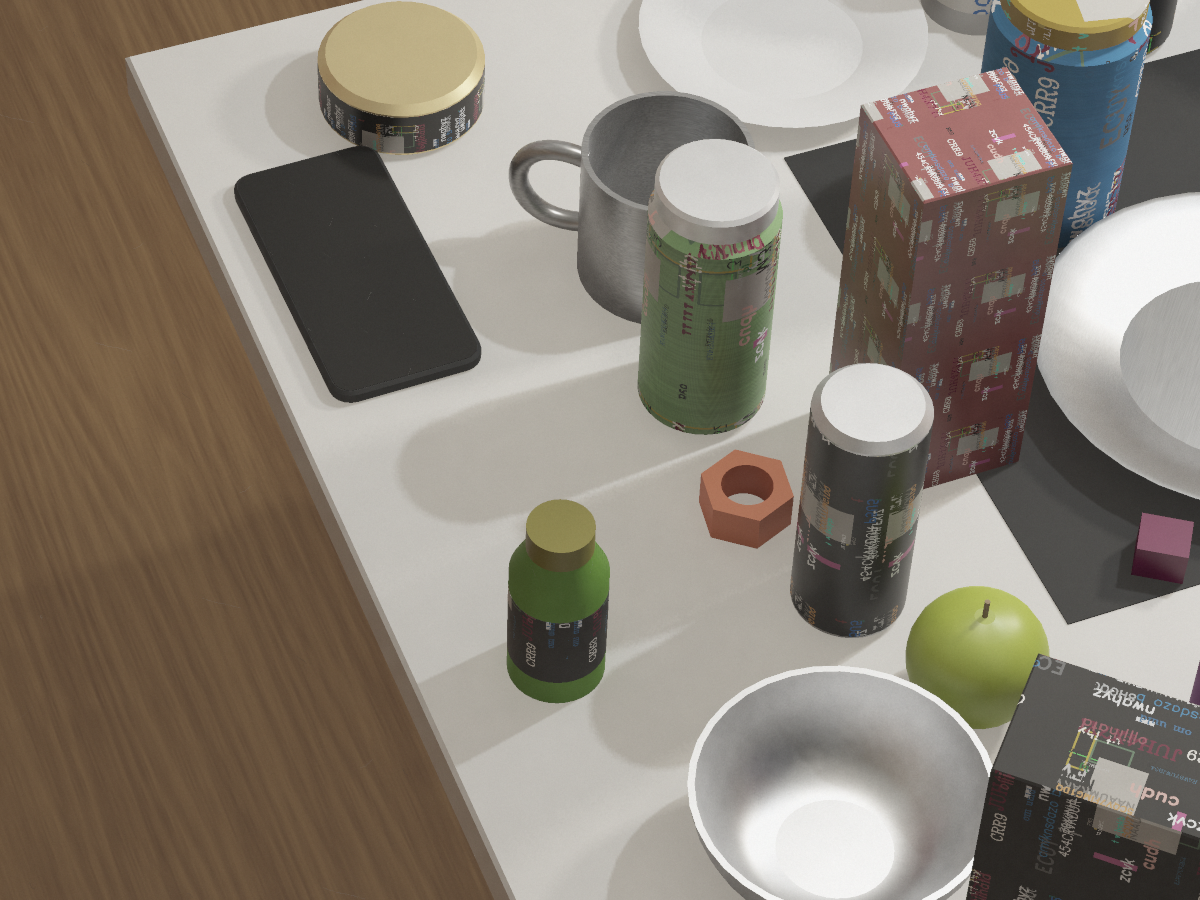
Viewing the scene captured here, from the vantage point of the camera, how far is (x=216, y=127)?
1836 mm

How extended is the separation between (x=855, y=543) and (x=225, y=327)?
1.21m

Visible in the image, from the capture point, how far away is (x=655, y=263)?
1.64m

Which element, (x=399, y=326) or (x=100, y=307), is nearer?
(x=399, y=326)

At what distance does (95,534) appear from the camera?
2580mm

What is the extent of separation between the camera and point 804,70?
6.139 feet

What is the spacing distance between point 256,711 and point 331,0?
728 millimetres

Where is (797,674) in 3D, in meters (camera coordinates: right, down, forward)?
(0.085, 0.097, 1.558)

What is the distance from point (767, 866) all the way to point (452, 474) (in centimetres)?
26.2

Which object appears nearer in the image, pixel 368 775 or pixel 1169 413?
pixel 1169 413

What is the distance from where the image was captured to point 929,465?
1.68 meters

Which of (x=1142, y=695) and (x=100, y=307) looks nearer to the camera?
(x=1142, y=695)

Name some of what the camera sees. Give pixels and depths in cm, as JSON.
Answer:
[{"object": "phone", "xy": [356, 274], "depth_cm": 176.0}, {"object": "bowl", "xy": [839, 789], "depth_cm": 157.1}]

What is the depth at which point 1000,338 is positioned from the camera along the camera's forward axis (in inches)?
64.05

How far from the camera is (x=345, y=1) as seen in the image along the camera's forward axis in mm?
2959

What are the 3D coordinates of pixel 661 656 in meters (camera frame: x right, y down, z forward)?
(0.028, 0.093, 1.622)

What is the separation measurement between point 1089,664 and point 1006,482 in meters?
0.11

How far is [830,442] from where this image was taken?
1538 millimetres
